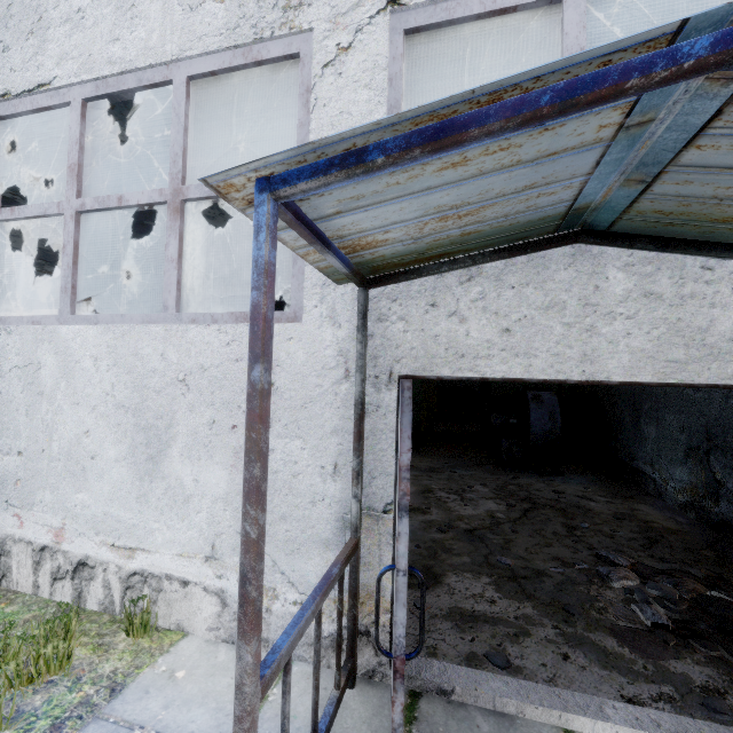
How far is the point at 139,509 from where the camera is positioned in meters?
3.37

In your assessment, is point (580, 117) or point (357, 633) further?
point (357, 633)

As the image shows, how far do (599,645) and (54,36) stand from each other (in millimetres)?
7862

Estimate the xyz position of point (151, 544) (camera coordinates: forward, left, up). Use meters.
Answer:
(3.32, 1.94, -1.61)

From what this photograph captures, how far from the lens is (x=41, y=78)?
3.89 m

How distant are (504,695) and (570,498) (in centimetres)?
527

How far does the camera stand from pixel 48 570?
362 centimetres

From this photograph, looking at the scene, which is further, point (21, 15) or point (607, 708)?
point (21, 15)

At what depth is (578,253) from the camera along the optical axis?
2504 mm

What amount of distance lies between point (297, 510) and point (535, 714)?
83.8 inches

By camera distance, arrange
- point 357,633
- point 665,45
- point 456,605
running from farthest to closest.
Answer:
point 456,605
point 357,633
point 665,45

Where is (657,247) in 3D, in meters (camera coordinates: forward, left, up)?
(2.28, -1.81, 0.74)

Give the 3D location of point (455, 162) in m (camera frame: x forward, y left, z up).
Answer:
(1.48, -0.36, 0.83)

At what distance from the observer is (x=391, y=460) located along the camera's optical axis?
2.78 m

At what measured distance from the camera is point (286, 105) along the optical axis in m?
6.46

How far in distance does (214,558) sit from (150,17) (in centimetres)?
509

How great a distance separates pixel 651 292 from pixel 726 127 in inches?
47.2

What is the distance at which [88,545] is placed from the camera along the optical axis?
3500 mm

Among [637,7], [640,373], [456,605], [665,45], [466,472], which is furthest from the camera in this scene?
[466,472]

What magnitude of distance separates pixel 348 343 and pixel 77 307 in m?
3.02

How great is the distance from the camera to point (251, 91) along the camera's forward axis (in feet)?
20.2

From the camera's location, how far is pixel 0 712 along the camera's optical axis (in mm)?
2264
